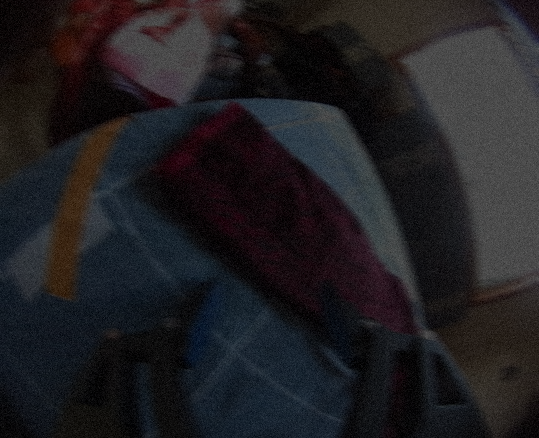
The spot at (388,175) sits 1050 mm from the camera.
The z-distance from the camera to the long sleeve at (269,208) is 154 mm.
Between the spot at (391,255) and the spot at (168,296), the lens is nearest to the spot at (168,296).
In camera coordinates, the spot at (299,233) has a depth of 165 mm.
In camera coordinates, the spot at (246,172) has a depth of 145 mm.
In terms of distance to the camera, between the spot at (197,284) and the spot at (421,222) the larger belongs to the spot at (421,222).
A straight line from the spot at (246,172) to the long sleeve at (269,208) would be 32 mm long.
